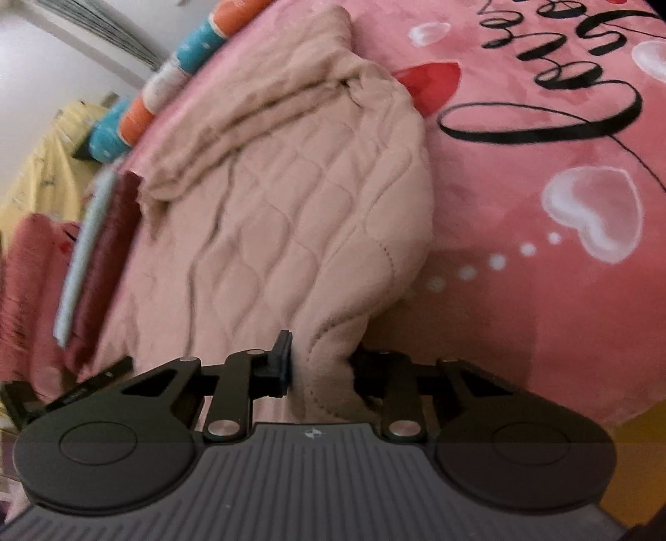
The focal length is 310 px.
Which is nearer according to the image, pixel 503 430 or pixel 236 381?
pixel 503 430

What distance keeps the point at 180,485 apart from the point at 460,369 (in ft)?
0.250

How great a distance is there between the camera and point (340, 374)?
0.304 feet

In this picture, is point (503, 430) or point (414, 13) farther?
point (414, 13)

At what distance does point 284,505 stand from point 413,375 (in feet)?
0.176

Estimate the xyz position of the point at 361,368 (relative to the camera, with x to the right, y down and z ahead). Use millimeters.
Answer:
(11, 31, 92)

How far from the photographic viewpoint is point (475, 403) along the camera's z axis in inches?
2.38

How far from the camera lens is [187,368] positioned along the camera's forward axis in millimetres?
82

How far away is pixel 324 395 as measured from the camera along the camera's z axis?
9.2 cm

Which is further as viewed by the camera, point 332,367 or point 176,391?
point 332,367

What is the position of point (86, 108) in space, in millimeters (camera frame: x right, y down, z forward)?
(-1587, -1062, 1343)

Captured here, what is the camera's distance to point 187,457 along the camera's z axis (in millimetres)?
45

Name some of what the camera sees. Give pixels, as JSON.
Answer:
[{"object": "pink cover", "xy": [541, 208]}]

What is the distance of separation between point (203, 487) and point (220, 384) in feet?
0.124

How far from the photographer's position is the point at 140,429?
0.049 meters

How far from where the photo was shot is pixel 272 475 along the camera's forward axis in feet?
0.145

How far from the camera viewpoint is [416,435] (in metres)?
0.054

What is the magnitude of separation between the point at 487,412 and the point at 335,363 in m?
0.050
